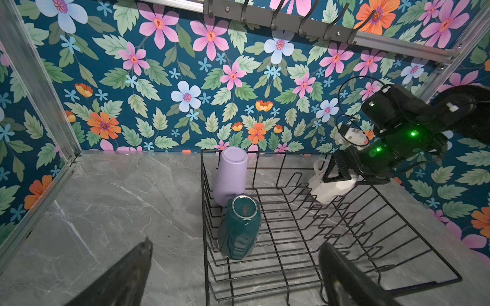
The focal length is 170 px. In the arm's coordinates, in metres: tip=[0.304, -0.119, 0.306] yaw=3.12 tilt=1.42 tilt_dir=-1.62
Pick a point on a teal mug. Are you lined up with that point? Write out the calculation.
Teal mug: at (240, 215)
Going straight down, the gripper lands: below the image
Offset right in the image ≈ 0.038 m
Offset up in the image ≈ 0.135 m
Image right, in the arm's axes = (cos(yaw), sin(yaw)) = (cos(3.12), sin(3.12)) = (-1.000, 0.022)
Image up, in the arm's axes = (-sin(yaw), cos(yaw)) = (-0.022, -1.000)
Move = offset right × image right + offset up × image up = 0.038 × (-1.000, 0.022) + 0.135 × (-0.022, -1.000) = (-0.041, -0.134) m
Goal = tip + move = (0.304, -0.119) + (-0.041, -0.134) = (0.263, -0.253) m
Length of the move = √((-0.041)² + (-0.134)²) = 0.140 m
Lined up (within 0.02 m)? 0.140 ≥ 0.02, so no
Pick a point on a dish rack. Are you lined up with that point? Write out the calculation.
Dish rack: at (295, 241)
Going straight down, the gripper lands: below the image
Offset right in the image ≈ 0.202 m
Offset up in the image ≈ 0.176 m
Image right, in the arm's axes = (cos(yaw), sin(yaw)) = (cos(3.12), sin(3.12)) = (-1.000, 0.022)
Image up, in the arm's axes = (-sin(yaw), cos(yaw)) = (-0.022, -1.000)
Move = offset right × image right + offset up × image up = 0.202 × (-1.000, 0.022) + 0.176 × (-0.022, -1.000) = (-0.206, -0.172) m
Goal = tip + move = (0.304, -0.119) + (-0.206, -0.172) = (0.098, -0.291) m
Length of the move = √((-0.206)² + (-0.172)²) = 0.268 m
Lined up (within 0.02 m)? 0.268 ≥ 0.02, so no
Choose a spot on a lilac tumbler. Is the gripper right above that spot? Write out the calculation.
Lilac tumbler: at (230, 182)
Going straight down, the gripper lands: below the image
Offset right in the image ≈ 0.024 m
Offset up in the image ≈ 0.237 m
Image right, in the arm's axes = (cos(yaw), sin(yaw)) = (cos(3.12), sin(3.12)) = (-1.000, 0.022)
Image up, in the arm's axes = (-sin(yaw), cos(yaw)) = (-0.022, -1.000)
Move = offset right × image right + offset up × image up = 0.024 × (-1.000, 0.022) + 0.237 × (-0.022, -1.000) = (-0.029, -0.236) m
Goal = tip + move = (0.304, -0.119) + (-0.029, -0.236) = (0.275, -0.355) m
Length of the move = √((-0.029)² + (-0.236)²) = 0.238 m
Lined up (within 0.02 m)? 0.238 ≥ 0.02, so no
